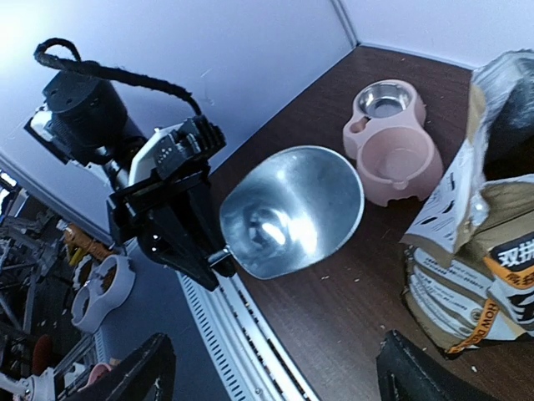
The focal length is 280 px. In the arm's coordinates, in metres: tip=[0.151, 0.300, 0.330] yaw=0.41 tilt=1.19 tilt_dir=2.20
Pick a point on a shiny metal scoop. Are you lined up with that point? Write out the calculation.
Shiny metal scoop: at (295, 209)
Where the gripper would land, going straight down: (389, 378)
Error right in the picture ≈ -0.001 m
Error up in the picture ≈ 0.085 m
Picture right, in the arm's axes = (cos(yaw), sin(yaw)) = (cos(0.41), sin(0.41)) = (0.917, 0.399)
Picture up, in the arm's axes = (-sin(yaw), cos(yaw)) = (-0.399, 0.917)
Move = error right × picture right + error up × picture up = -0.001 × (0.917, 0.399) + 0.085 × (-0.399, 0.917) = (-0.035, 0.078) m
Goal = tip + move = (0.151, 0.300) + (-0.035, 0.078) = (0.116, 0.378) m
Distance to move = √((-0.035)² + 0.078²) = 0.085 m
Lined up (within 0.02 m)? 0.085 ≥ 0.02, so no
